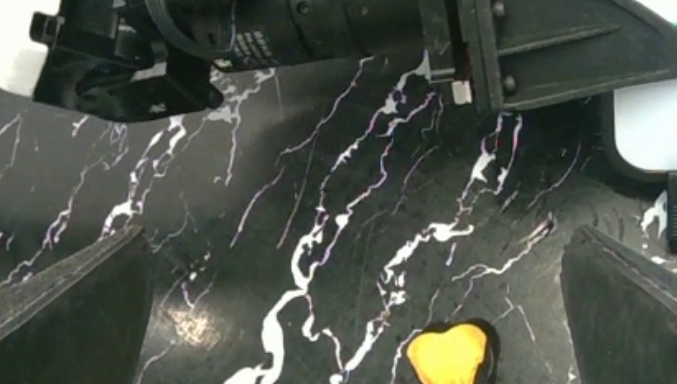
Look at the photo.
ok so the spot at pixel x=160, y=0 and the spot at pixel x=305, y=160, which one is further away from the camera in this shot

The spot at pixel x=305, y=160.

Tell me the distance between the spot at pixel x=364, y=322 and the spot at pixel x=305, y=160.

Approx. 0.100 meters.

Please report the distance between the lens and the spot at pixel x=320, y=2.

Approx. 0.285 meters.

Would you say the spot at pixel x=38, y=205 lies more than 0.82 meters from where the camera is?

No.

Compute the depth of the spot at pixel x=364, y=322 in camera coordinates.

Approx. 0.361 meters.

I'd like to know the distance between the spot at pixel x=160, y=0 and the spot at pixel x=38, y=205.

Approx. 0.261 meters.

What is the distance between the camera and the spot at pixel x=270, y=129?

Approx. 0.425 meters.

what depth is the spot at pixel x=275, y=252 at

Approx. 0.395 meters.

